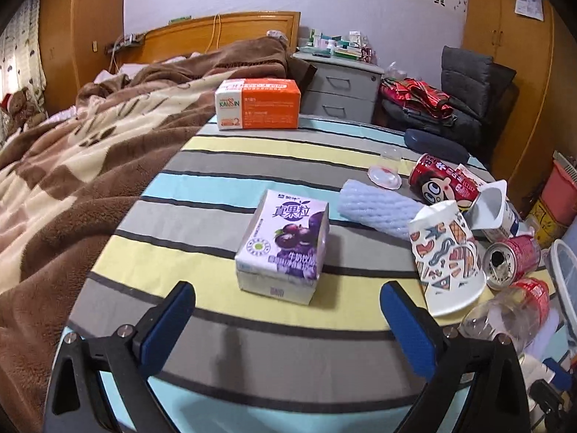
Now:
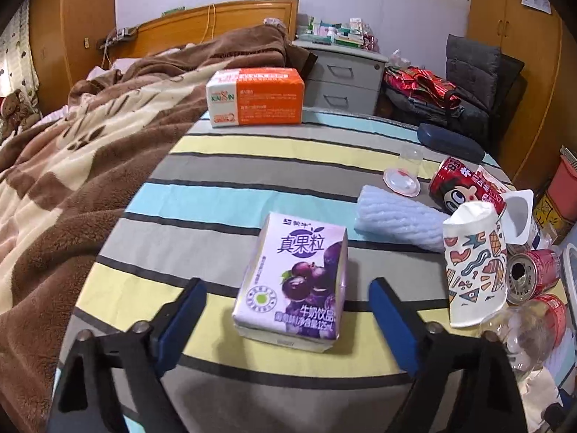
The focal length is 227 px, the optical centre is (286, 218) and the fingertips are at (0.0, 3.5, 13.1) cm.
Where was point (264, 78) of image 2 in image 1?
[265, 88]
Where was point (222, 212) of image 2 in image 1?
[227, 196]
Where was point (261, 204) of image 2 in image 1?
[260, 192]
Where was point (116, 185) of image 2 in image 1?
[129, 177]
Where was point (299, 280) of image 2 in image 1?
[288, 236]
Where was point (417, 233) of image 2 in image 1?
[390, 223]
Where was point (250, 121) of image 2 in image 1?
[253, 126]
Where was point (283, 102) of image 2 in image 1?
[282, 109]
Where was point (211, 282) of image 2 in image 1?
[218, 248]
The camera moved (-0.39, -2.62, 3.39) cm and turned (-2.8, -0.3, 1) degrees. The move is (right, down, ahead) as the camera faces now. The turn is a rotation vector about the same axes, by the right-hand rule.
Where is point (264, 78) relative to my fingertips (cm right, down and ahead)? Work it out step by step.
Match in image 1: (265, 88)
Lens distortion: too large to triangulate
Depth ≈ 24.6 cm
Right of the camera ≈ -2.8 cm
Down from the camera ≈ -17.6 cm
Offset = (right, down, depth) - fingertips = (-2.8, -17.6, 24.6) - (0.0, 3.5, 13.1) = (-2.8, -21.1, 11.5) cm
Between the fingers? no
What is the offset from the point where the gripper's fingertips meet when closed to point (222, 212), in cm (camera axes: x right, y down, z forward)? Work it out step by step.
Match in image 1: (227, 196)
Lens distortion: small
Corrected for the turn = (227, 196) rotated by (2.8, 0.3, -1) degrees = (227, 186)
Parallax in y = 186 - 212 = -26 px
Pixels from centre = 186 - 218 = -32 px
Depth = (focal length × move down - pixels from centre × move ahead) / parallax = (227 × (-2.62) - (-32) × 3.39) / (-26) = (-594.74 - (-108.48)) / (-26) = -486.26 / (-26) = 18.7 cm
Right of the camera = (x - centre x) × depth / focal length = (222 - 286) × 18.7 / 227 = -5.3 cm
Down from the camera = (y - centre y) × depth / focal length = (212 - 218) × 18.7 / 227 = -0.5 cm
Offset = (right, down, depth) - fingertips = (-5.3, -0.5, 18.7) - (0.0, 3.5, 13.1) = (-5.3, -4.0, 5.6) cm
Between the fingers? no
